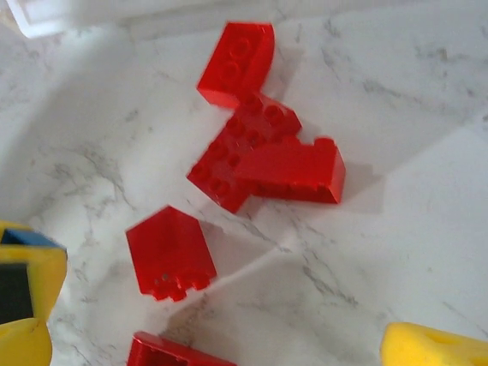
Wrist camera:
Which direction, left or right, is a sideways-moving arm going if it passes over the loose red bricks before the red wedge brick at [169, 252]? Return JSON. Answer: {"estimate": "left"}
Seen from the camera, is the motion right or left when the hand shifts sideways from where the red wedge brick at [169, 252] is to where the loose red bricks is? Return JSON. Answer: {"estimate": "right"}
